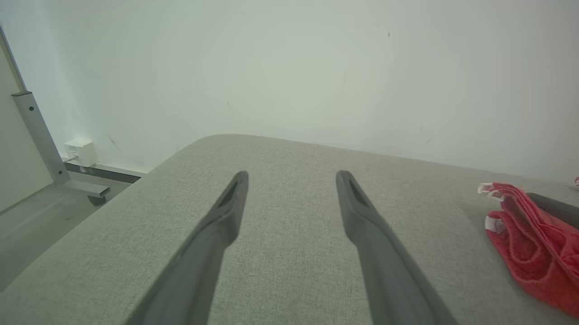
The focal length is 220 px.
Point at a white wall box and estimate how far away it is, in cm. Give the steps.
Position in the image: (81, 151)
Edge pixels: (76, 138), (86, 167)
Span in the image = √((86 - 76)² + (167 - 138)²) = 31 px
Real span ≈ 12.1 cm
Depth = focal length · real span / span in the image = 220 · 12.1 / 31 = 85.9 cm
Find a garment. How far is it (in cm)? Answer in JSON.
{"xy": [529, 243], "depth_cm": 21.8}
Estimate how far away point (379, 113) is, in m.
0.602
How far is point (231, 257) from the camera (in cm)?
23.1
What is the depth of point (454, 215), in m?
0.299
